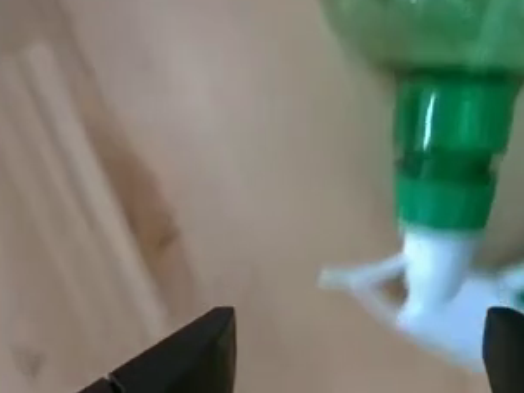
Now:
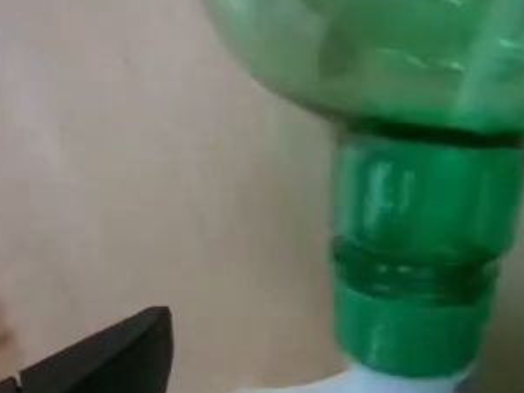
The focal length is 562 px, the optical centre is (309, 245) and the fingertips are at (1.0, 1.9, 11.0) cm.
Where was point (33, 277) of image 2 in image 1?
[192, 191]
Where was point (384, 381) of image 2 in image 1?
[431, 235]
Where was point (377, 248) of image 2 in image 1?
[422, 150]
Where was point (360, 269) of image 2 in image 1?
[412, 165]
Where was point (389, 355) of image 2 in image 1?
[434, 216]
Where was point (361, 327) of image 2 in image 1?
[411, 202]
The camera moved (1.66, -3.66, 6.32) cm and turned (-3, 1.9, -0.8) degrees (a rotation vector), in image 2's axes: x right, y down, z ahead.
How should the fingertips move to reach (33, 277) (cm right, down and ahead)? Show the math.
Match in image 1: (192, 191)
Lens distortion: small
With the camera's turn undone = (192, 191) rotated by (3, -1.9, 0.8) degrees = (173, 159)
Shift in x = 173 - 33 = 140 px
Pixels from centre = 173 - 309 = -136 px
Depth = (focal length · move right - pixels from centre · move ahead) / shift = (562 · 1.66 - (-136) · 6.32) / 140 = (932.92 - (-859.52)) / 140 = 1792.44 / 140 = 12.8 cm
Right of the camera = (x - centre x) · depth / focal length = (33 - 309) · 12.8 / 562 = -6.3 cm
Down from the camera = (y - centre y) · depth / focal length = (277 - 245) · 12.8 / 562 = 0.7 cm
From the fingertips = (right, down, depth) - fingertips = (-6.3, 0.7, 12.8) - (1.0, 1.9, 11.0) = (-7.3, -1.2, 1.8) cm
Between the fingers? no
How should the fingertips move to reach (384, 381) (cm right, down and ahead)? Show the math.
Match in image 1: (431, 235)
Lens distortion: small
With the camera's turn undone = (431, 235) rotated by (3, -1.9, 0.8) degrees = (412, 207)
Shift in y = 207 - 381 = -174 px
Pixels from centre = 207 - 245 = -38 px
Depth = (focal length · move down - pixels from centre · move ahead) / shift = (562 · (-3.66) - (-38) · 6.32) / (-174) = (-2056.92 - (-240.16)) / (-174) = -1816.76 / (-174) = 10.4 cm
Right of the camera = (x - centre x) · depth / focal length = (384 - 309) · 10.4 / 562 = 1.4 cm
Down from the camera = (y - centre y) · depth / focal length = (381 - 245) · 10.4 / 562 = 2.5 cm
From the fingertips = (right, down, depth) - fingertips = (1.4, 2.5, 10.4) - (1.0, 1.9, 11.0) = (0.4, 0.6, -0.6) cm
Between the fingers? yes
